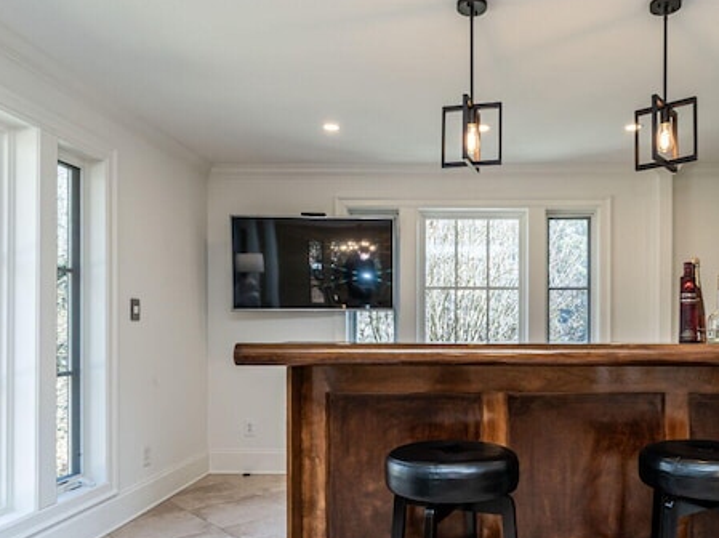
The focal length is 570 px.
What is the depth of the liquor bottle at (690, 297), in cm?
213.7
